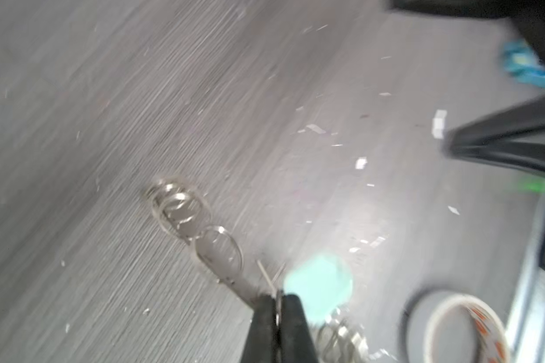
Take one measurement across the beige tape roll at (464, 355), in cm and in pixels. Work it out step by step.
Real size ≈ 9.5 cm
Edge pixels: (407, 355), (510, 355)
Apparent size = 510 - 407 = 103 px
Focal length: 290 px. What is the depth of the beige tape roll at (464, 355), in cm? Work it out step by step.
Depth = focal length · real size / apparent size = 290 · 9.5 / 103 = 26.7 cm
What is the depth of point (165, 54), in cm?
27.4
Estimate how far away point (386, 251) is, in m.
0.283
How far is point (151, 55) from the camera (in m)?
0.270
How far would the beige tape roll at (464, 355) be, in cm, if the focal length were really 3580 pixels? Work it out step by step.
Depth = focal length · real size / apparent size = 3580 · 9.5 / 103 = 330.2 cm
